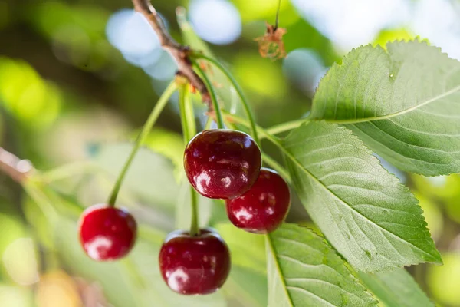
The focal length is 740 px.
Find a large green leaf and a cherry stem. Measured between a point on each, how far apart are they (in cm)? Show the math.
Large green leaf: at (356, 199), depth ≈ 19.1 cm
Cherry stem: at (188, 136), depth ≈ 23.1 cm
Offset in the image plane ≈ 4.9 cm
Depth offset = 23.1 - 19.1 = 4.0 cm
Total distance = √(offset in the image plane² + depth offset²) = √(4.9² + 4.0²) = 6.3 cm
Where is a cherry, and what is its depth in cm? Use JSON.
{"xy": [222, 163], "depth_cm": 19.1}
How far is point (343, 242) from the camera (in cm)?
19.7
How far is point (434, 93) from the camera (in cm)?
18.6
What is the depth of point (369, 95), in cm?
19.5
